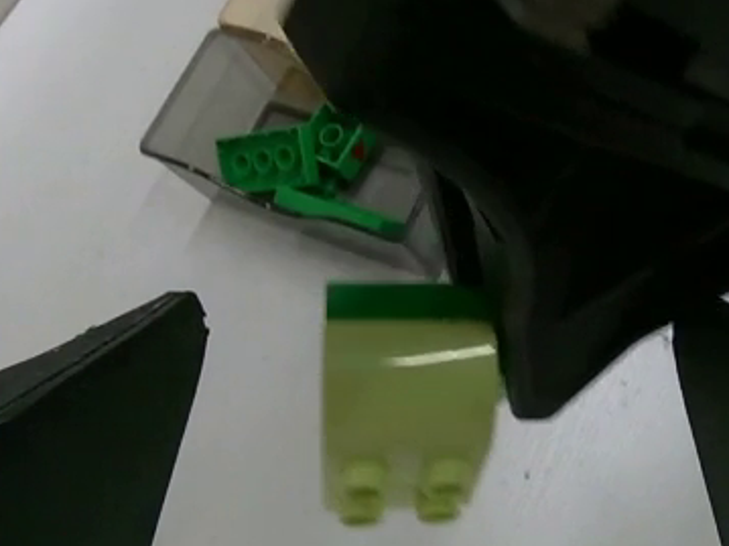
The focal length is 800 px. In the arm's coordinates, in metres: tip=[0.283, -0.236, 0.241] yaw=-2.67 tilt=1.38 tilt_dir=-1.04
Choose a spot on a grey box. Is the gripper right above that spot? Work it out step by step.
Grey box: at (197, 120)
Spot straight below the gripper: (588, 492)
Gap right in the picture ≈ -0.189 m
Gap up in the picture ≈ 0.193 m
Picture right, in the arm's axes = (cos(yaw), sin(yaw)) = (cos(-2.67), sin(-2.67)) = (-0.891, -0.454)
Picture up, in the arm's axes = (-sin(yaw), cos(yaw)) = (0.454, -0.891)
Move = gap right * picture right + gap up * picture up = -0.189 * (-0.891, -0.454) + 0.193 * (0.454, -0.891) = (0.256, -0.086) m
Goal = tip + move = (0.283, -0.236) + (0.256, -0.086) = (0.539, -0.322) m
Length of the move = sqrt(0.256^2 + (-0.086)^2) = 0.270 m
Lined up (within 0.02 m)? 0.270 >= 0.02, so no
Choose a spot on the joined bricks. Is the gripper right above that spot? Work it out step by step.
Joined bricks: at (401, 417)
Spot straight below the gripper: (588, 492)
Gap right in the picture ≈ -0.007 m
Gap up in the picture ≈ -0.019 m (measured in the arm's xy plane; from this camera angle, the point appears above the landing spot)
Picture right, in the arm's axes = (cos(yaw), sin(yaw)) = (cos(-2.67), sin(-2.67)) = (-0.891, -0.454)
Picture up, in the arm's axes = (-sin(yaw), cos(yaw)) = (0.454, -0.891)
Move = gap right * picture right + gap up * picture up = -0.007 * (-0.891, -0.454) + (-0.019) * (0.454, -0.891) = (-0.002, 0.020) m
Goal = tip + move = (0.283, -0.236) + (-0.002, 0.020) = (0.281, -0.216) m
Length of the move = sqrt((-0.002)^2 + 0.020^2) = 0.02010 m
Lined up (within 0.02 m)? 0.02010 >= 0.02, so no
